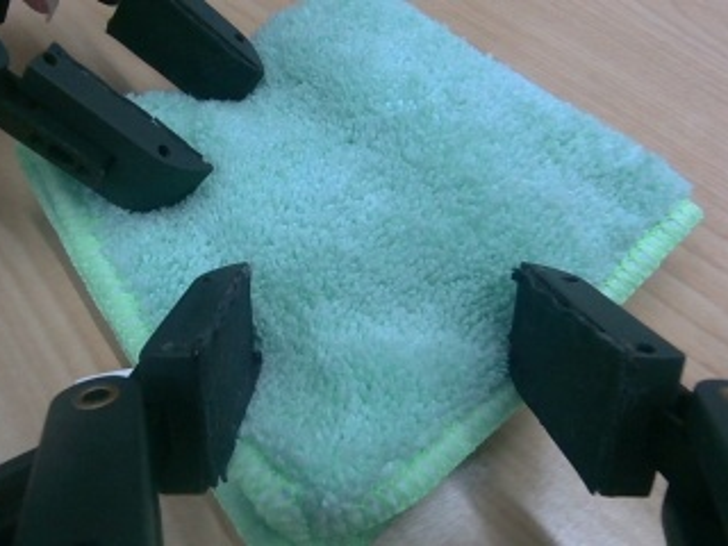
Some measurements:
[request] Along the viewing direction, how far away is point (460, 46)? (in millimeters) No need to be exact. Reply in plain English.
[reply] That's 133 mm.
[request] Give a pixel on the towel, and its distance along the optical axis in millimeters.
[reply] (394, 205), 105 mm
